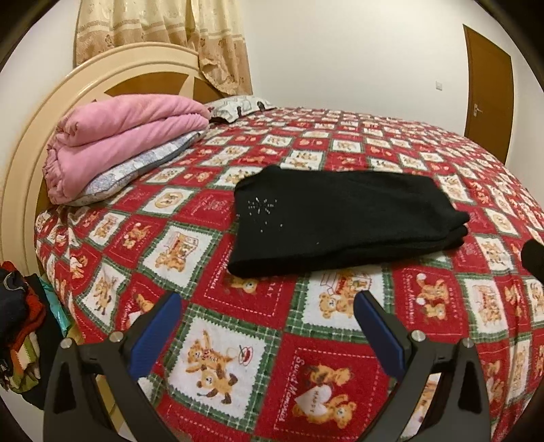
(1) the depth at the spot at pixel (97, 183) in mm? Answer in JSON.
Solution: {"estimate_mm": 330}
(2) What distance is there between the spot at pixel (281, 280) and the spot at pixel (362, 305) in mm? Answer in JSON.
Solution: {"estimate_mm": 103}
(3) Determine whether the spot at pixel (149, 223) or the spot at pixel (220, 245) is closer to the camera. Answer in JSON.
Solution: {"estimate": "spot at pixel (220, 245)"}
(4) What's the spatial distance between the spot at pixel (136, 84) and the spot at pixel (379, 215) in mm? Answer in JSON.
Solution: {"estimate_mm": 1065}
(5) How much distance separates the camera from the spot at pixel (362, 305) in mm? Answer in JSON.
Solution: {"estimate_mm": 96}
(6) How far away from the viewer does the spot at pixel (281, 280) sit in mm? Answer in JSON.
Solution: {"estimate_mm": 192}
